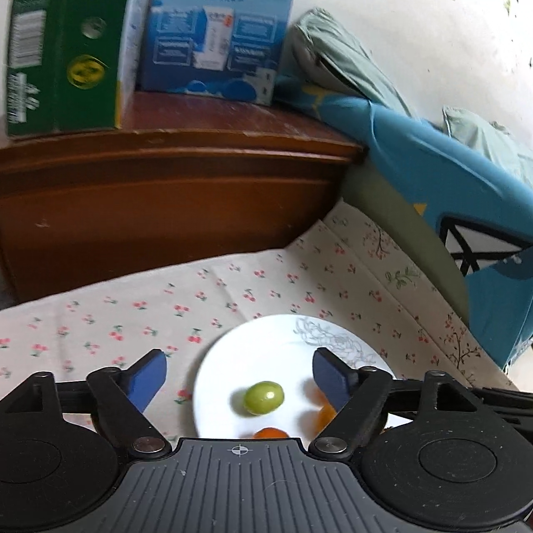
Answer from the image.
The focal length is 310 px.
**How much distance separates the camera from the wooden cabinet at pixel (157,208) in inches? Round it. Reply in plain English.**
Maybe 13 inches.

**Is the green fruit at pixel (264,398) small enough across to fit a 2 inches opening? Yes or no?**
yes

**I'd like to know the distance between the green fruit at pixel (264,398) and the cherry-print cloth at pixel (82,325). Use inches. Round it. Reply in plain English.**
I get 7 inches.

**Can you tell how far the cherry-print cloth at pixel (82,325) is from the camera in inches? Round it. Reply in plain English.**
Roughly 11 inches from the viewpoint.

